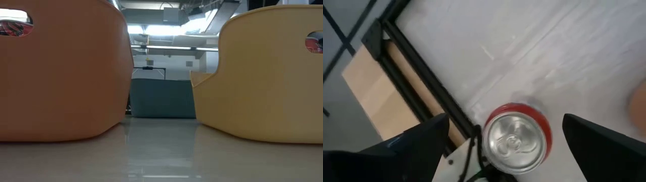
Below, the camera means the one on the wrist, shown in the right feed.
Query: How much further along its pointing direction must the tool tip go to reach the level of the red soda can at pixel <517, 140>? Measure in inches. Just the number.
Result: 1
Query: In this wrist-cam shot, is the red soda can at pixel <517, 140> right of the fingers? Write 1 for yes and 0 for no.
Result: 1
